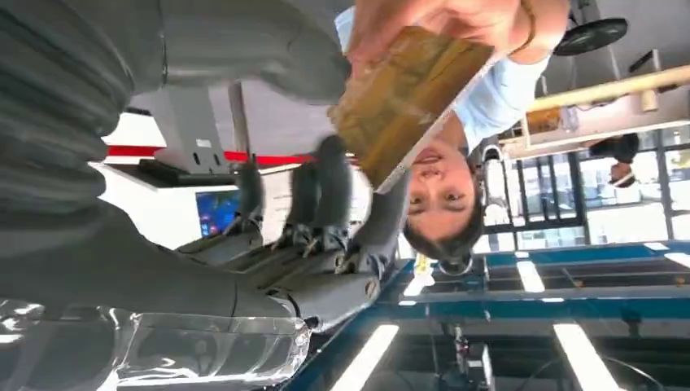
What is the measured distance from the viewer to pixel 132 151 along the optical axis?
1.406 metres
